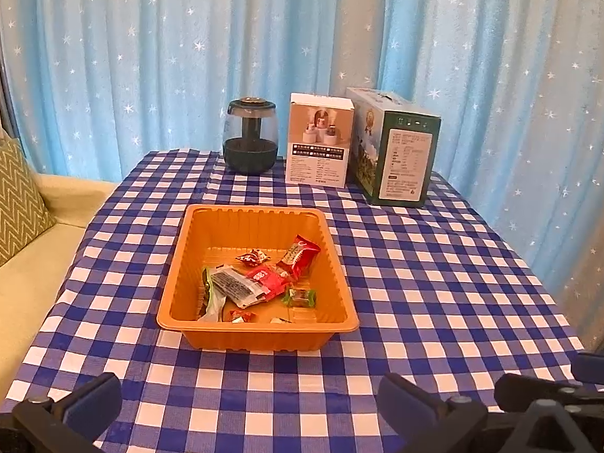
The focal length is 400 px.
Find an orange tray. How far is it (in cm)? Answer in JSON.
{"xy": [215, 233], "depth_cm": 61.9}
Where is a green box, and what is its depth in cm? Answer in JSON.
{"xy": [394, 134], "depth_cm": 68.5}
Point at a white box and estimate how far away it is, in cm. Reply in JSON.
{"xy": [318, 153], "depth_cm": 80.1}
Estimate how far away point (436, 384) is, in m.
0.423
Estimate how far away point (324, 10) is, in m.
0.887
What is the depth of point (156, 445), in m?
0.356
